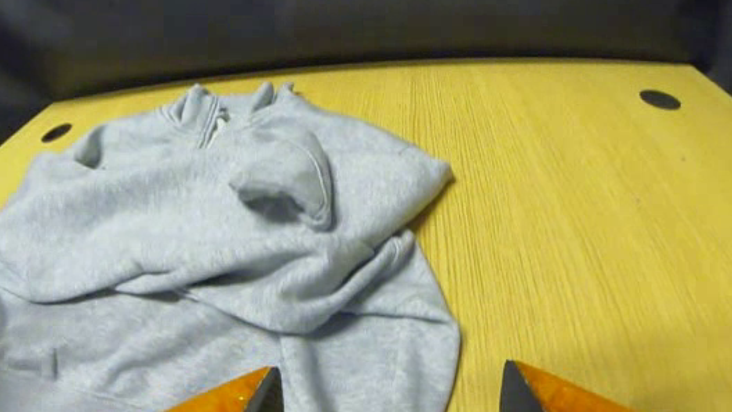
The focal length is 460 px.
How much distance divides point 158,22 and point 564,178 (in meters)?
0.602

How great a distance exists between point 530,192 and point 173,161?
28.9 centimetres

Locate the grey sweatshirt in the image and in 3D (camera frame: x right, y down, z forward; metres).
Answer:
(204,265), at (-0.098, 0.041, 0.255)

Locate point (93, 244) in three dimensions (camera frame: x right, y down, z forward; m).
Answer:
(-0.204, 0.034, 0.287)

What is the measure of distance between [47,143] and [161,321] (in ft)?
1.601

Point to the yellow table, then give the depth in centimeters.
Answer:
(677, 237), 26.8 centimeters

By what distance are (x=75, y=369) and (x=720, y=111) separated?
0.695 metres

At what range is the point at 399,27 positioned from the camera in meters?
0.563

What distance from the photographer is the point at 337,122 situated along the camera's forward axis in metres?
0.407

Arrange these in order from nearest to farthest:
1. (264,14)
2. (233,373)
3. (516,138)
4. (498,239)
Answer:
(233,373) → (498,239) → (516,138) → (264,14)

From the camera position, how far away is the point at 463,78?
1.747 feet

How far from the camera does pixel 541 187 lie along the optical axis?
337 millimetres

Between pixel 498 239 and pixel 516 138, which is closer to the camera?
pixel 498 239

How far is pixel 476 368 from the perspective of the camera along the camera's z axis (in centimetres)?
21.8

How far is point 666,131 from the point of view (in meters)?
0.385

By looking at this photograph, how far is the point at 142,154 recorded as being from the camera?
0.420 meters

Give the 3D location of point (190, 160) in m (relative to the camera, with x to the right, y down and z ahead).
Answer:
(-0.145, -0.042, 0.345)

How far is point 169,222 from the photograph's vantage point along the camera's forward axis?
300mm
